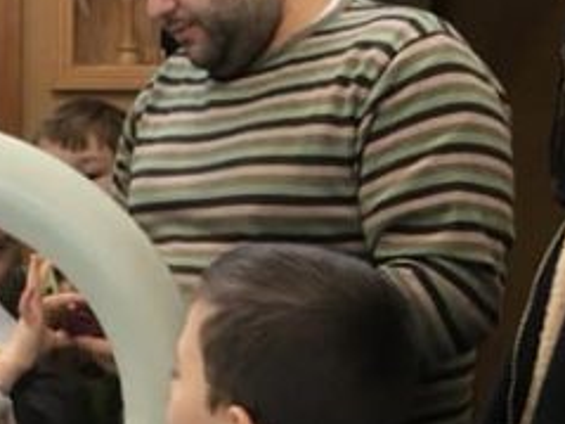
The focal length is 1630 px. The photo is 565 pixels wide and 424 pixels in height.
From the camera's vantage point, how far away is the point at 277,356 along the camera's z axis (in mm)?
1155

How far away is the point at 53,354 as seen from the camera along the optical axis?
1393 mm

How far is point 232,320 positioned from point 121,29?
1.71 m

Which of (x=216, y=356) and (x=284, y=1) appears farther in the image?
(x=284, y=1)

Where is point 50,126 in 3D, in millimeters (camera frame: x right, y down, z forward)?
(-361, -133, 2533)

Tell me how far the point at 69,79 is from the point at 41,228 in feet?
6.02

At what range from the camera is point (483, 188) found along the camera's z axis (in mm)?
1678

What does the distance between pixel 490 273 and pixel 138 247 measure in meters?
0.74

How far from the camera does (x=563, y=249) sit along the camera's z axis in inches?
52.1

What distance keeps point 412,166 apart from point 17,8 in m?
1.21

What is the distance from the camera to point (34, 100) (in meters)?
2.74

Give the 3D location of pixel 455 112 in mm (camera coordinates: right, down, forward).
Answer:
(173, -101, 1694)

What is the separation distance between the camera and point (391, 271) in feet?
5.35

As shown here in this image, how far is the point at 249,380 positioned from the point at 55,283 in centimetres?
25

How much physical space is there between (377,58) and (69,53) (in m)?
1.11

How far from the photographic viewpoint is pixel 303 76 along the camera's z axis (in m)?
1.79

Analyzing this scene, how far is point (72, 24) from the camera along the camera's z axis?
2.74 m

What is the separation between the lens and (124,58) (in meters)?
2.80

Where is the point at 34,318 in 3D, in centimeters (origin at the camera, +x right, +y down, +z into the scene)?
(-19, 8, 124)
